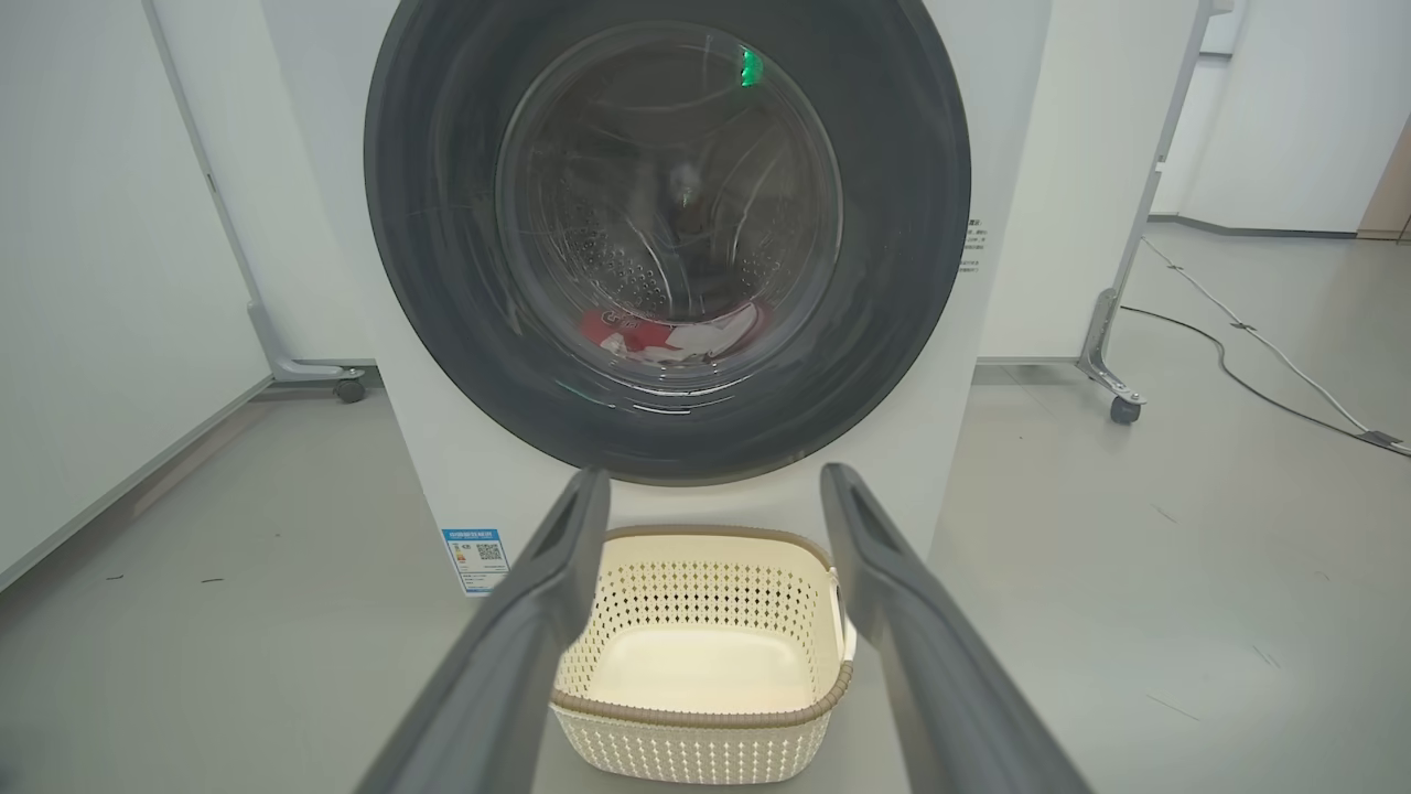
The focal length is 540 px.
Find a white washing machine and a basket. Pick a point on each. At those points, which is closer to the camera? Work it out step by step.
White washing machine: pixel (668, 194), depth ≈ 44.0 cm
Basket: pixel (702, 676), depth ≈ 56.2 cm
Depths: 44.0 < 56.2
Answer: white washing machine
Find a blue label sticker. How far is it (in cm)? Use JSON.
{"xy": [472, 544], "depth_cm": 57.9}
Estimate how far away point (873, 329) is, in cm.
43.0
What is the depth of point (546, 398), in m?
0.426
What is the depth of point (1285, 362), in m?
1.313
